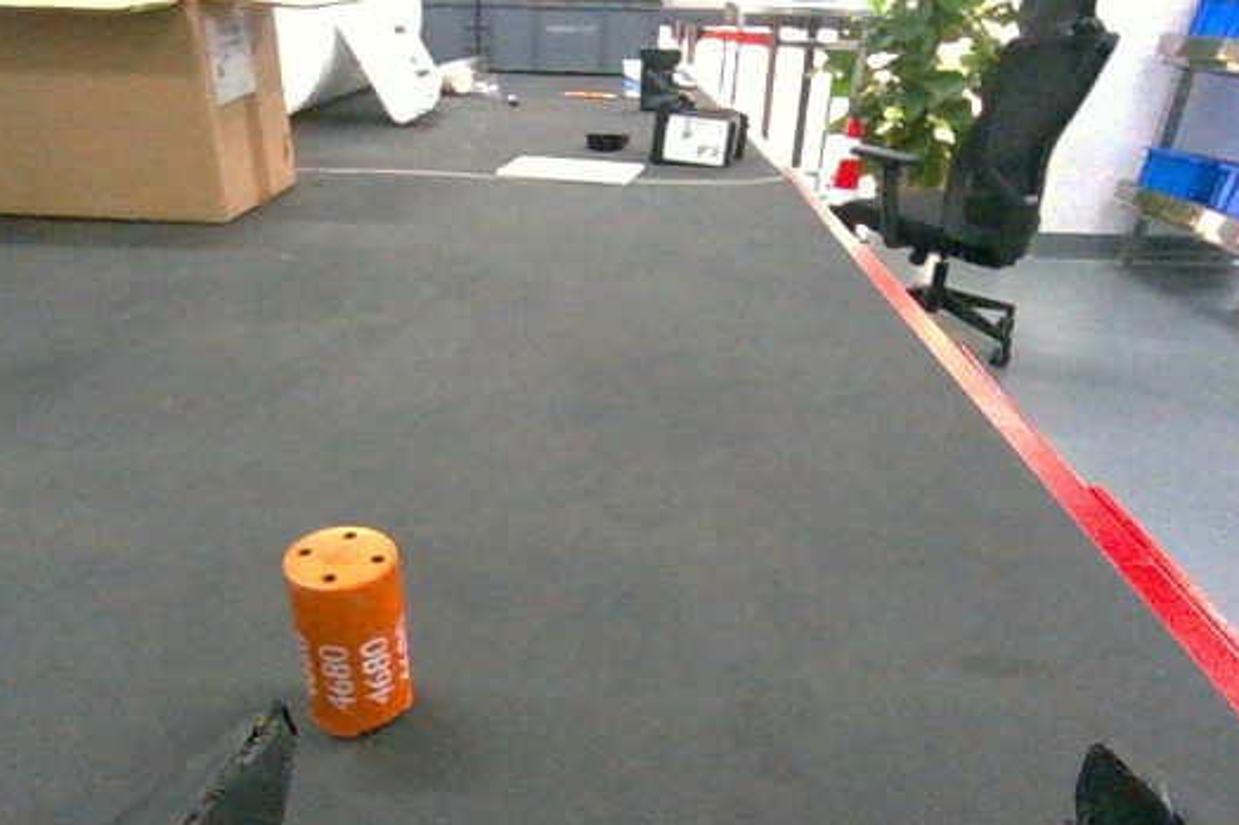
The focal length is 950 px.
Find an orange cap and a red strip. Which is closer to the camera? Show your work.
Orange cap: pixel (348, 629), depth ≈ 37.7 cm
Red strip: pixel (1143, 570), depth ≈ 54.8 cm
Comparison: 37.7 < 54.8
Closer to the camera: orange cap
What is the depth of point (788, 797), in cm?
38.6
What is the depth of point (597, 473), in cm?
63.3
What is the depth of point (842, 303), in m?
0.96
